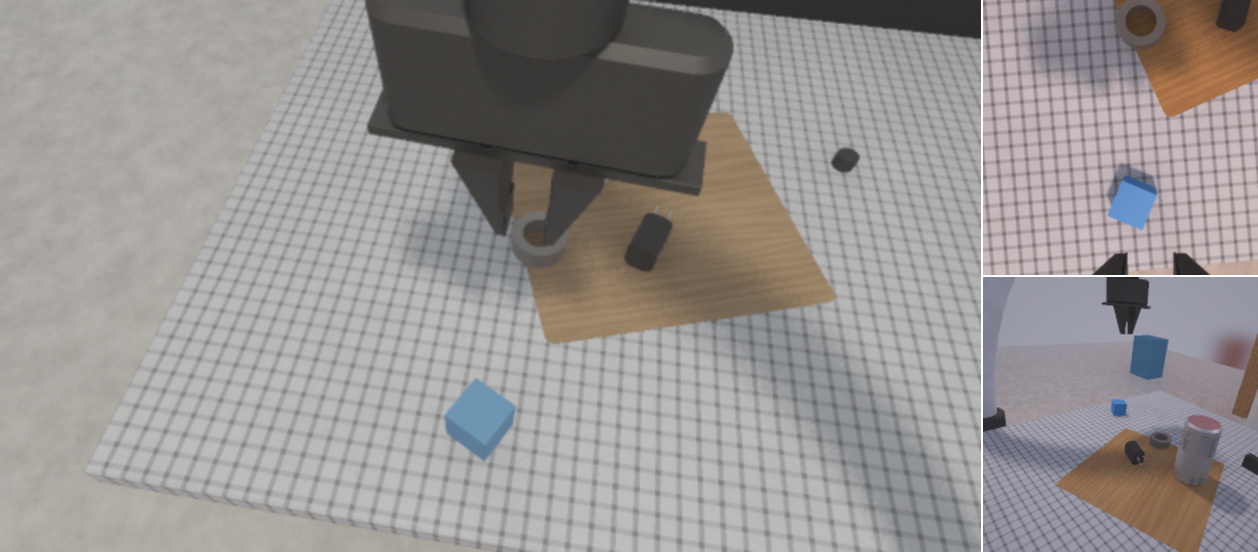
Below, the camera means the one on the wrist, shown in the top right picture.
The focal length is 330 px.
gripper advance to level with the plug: 8.4 in.
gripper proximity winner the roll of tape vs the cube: The cube.
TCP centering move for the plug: Right: 3.3 in / up: 6.2 in.
